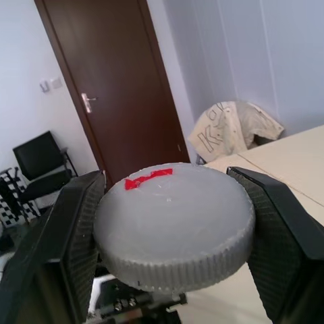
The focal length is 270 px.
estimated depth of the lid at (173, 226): 7.5 cm
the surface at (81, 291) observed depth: 6.7 cm
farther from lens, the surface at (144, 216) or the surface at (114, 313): The surface at (114, 313)
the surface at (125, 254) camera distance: 7.0 cm
